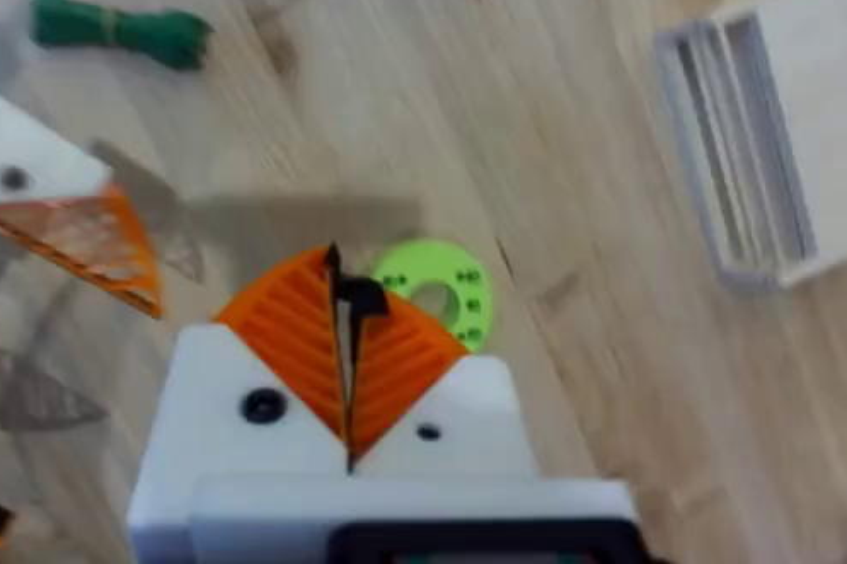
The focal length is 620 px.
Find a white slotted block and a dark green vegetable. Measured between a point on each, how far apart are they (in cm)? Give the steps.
White slotted block: pixel (762, 121), depth ≈ 41.9 cm
Dark green vegetable: pixel (116, 28), depth ≈ 35.9 cm
Offset across the image ≈ 41.5 cm
Depth offset = 41.9 - 35.9 = 6.0 cm
Straight-line distance = √(offset across the image² + depth offset²) = √(41.5² + 6.0²) = 41.9 cm
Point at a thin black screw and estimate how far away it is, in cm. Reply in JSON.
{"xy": [360, 299], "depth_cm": 18.0}
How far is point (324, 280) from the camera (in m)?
0.180
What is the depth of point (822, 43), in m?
0.406
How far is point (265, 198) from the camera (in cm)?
40.5
